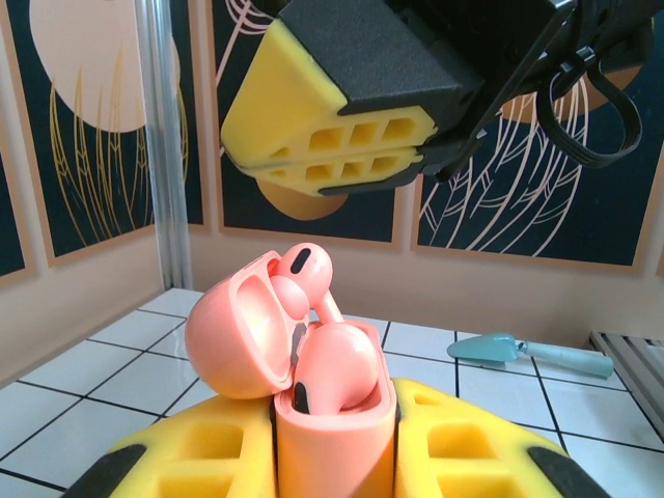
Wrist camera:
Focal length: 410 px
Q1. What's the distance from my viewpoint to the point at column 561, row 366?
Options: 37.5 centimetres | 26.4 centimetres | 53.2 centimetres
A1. 53.2 centimetres

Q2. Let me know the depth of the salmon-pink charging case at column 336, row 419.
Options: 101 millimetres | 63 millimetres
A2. 63 millimetres

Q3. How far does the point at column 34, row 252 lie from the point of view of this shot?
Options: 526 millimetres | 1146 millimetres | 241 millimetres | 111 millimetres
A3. 526 millimetres

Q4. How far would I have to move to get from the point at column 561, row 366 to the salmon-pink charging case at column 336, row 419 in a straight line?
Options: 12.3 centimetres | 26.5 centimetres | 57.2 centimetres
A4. 57.2 centimetres

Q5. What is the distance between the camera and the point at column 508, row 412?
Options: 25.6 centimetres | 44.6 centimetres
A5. 44.6 centimetres

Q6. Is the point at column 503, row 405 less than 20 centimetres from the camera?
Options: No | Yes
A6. No

